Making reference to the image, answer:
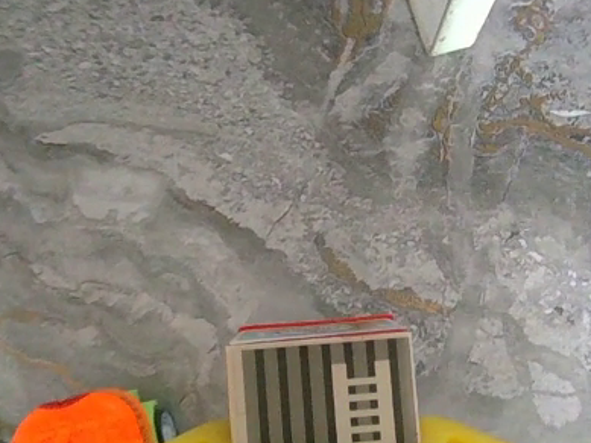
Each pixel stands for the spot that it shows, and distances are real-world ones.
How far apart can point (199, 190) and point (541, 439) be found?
0.108 m

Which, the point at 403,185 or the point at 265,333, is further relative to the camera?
the point at 403,185

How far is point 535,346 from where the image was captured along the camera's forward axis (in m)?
0.148

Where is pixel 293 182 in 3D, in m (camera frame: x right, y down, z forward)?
(0.000, -0.010, 0.159)

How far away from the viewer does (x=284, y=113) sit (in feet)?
0.536

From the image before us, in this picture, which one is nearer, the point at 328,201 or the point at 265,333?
the point at 265,333

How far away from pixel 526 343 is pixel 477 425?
2.4cm

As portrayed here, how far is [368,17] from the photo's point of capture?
0.168m

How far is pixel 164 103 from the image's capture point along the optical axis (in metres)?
0.165

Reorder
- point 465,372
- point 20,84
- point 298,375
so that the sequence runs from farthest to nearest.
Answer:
point 20,84 → point 465,372 → point 298,375

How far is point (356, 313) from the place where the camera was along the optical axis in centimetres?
15.2

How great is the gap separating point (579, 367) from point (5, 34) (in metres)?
0.181

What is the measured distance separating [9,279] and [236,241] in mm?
60

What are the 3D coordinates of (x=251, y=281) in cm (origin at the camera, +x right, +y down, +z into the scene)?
(-1.1, 1.6, 15.5)

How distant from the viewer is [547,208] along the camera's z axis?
15.5 cm

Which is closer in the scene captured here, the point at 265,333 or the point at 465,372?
the point at 265,333

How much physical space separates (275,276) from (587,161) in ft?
0.293

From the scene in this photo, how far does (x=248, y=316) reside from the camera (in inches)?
6.01

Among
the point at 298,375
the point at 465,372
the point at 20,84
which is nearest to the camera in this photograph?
the point at 298,375

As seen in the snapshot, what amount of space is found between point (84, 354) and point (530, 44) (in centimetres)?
14.7

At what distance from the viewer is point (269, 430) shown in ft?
0.254

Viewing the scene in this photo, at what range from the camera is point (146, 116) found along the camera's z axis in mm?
165

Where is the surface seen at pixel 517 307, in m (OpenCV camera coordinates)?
(0.057, 0.022, 0.150)
